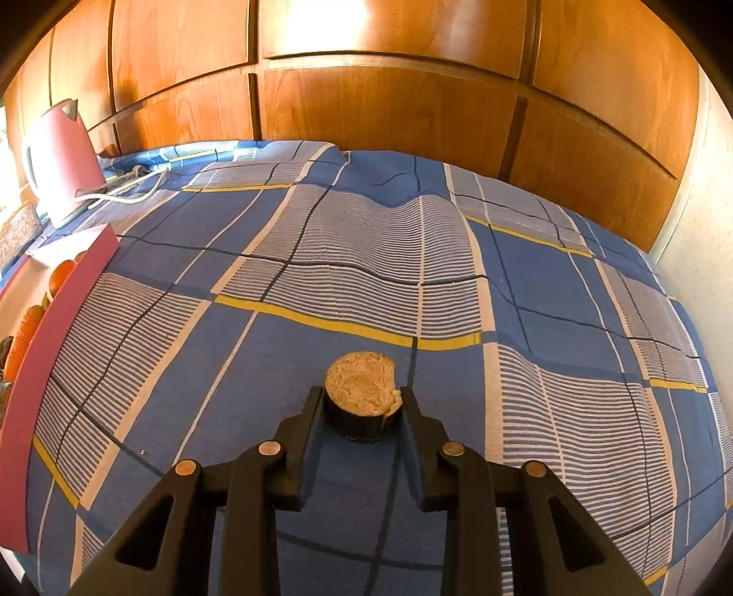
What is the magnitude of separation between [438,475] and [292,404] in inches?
2.96

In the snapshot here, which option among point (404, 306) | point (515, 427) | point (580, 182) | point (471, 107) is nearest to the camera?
point (515, 427)

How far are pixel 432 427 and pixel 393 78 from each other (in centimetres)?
40.5

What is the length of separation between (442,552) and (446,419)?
6.1cm

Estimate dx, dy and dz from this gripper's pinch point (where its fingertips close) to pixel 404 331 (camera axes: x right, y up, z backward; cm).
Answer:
(2.3, 3.0, -2.6)

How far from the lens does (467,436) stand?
4.39 inches

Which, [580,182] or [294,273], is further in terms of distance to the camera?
[580,182]

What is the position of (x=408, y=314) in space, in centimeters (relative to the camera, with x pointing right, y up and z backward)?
(2.8, 0.3, -16.4)

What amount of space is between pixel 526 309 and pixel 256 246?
0.206m

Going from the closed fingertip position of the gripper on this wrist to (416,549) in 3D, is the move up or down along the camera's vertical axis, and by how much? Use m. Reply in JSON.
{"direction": "down", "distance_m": 0.051}

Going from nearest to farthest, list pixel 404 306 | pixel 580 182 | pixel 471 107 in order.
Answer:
pixel 404 306 → pixel 471 107 → pixel 580 182

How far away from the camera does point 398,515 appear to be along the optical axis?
3.52 inches

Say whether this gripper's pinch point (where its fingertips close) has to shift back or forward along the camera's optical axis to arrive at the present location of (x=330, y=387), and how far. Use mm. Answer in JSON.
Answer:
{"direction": "back", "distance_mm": 21}

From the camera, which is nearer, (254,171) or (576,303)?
(576,303)

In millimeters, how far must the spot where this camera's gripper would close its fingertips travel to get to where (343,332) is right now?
40

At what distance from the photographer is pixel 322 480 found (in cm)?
9.8

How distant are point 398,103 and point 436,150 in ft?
0.288

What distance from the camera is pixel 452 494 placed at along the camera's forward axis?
0.204 ft

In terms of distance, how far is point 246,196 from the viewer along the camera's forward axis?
25.9 cm

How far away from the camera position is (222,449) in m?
0.102

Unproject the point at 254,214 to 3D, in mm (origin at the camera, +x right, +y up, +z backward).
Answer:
(-100, 98, -236)

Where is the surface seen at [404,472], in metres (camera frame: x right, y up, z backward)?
(0.018, -0.063, -0.103)

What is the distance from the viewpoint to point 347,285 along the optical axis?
0.583 ft

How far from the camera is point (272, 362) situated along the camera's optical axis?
137 mm

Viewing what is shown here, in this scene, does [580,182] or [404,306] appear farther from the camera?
[580,182]

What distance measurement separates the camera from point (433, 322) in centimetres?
15.8

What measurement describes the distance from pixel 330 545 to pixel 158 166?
619mm
